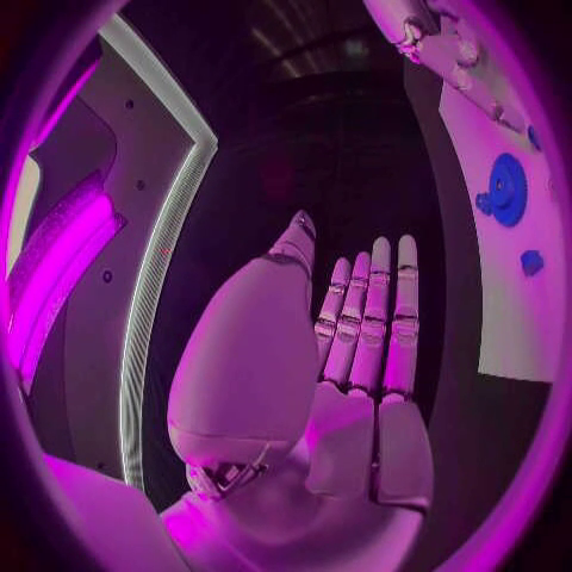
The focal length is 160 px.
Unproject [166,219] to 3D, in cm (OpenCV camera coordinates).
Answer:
(-119.1, -52.3, 125.3)

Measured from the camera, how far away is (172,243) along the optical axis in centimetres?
132.1

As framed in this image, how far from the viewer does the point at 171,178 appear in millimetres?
1233

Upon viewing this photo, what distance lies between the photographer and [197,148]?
1356 millimetres

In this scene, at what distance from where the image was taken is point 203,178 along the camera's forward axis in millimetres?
1498

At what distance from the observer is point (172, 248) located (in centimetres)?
132.4

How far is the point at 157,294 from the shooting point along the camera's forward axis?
1216 millimetres

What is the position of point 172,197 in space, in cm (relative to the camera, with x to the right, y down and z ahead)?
(-115.7, -71.4, 126.4)

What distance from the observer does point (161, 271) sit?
49.22 inches

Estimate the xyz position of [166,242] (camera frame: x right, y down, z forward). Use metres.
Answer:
(-1.183, -0.344, 1.274)

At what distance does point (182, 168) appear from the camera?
129.0 cm

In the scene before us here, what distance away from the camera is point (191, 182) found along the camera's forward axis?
1.399 metres
